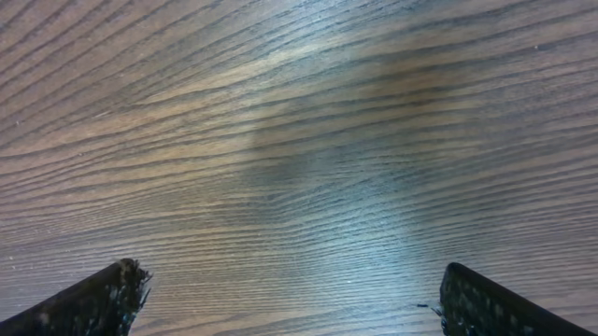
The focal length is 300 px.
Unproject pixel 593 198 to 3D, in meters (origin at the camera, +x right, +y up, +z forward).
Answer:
(0.139, -0.015, 0.140)

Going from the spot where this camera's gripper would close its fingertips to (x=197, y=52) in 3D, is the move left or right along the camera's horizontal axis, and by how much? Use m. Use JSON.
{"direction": "left", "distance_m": 0.050}

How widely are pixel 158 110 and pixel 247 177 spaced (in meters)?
0.063

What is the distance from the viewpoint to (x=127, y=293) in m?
0.084

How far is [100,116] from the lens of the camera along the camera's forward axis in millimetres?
182

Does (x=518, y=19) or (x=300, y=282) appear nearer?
(x=518, y=19)

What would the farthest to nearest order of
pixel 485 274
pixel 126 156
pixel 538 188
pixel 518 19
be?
pixel 126 156 → pixel 485 274 → pixel 538 188 → pixel 518 19

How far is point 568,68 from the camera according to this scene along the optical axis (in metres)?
0.123

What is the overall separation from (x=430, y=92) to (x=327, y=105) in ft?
0.156

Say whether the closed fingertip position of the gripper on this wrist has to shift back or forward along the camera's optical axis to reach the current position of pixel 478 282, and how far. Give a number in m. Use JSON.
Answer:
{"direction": "back", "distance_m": 0.017}

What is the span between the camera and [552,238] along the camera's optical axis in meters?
0.152

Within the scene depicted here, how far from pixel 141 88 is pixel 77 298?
0.130 meters

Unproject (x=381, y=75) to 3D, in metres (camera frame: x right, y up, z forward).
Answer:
(0.039, 0.042, 0.139)

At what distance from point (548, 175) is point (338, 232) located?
4.17 inches

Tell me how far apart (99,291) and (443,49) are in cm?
14.9

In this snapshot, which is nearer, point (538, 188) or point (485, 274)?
point (538, 188)

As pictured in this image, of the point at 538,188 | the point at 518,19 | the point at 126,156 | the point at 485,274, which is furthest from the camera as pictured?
the point at 126,156

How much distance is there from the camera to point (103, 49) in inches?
6.46

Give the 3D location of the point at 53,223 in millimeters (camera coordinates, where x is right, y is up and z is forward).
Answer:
(-186, -44, 230)

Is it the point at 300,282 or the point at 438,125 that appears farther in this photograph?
the point at 300,282

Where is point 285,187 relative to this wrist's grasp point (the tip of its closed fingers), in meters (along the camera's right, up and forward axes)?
(-0.006, 0.023, 0.079)

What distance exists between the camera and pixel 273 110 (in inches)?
6.19

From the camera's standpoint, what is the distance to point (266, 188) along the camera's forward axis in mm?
176

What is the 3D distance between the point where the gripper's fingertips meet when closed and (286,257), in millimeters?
101

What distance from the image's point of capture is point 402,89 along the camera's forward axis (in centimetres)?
14.0

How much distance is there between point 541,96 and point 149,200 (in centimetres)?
22.0

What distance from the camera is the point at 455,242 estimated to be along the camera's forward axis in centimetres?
16.4
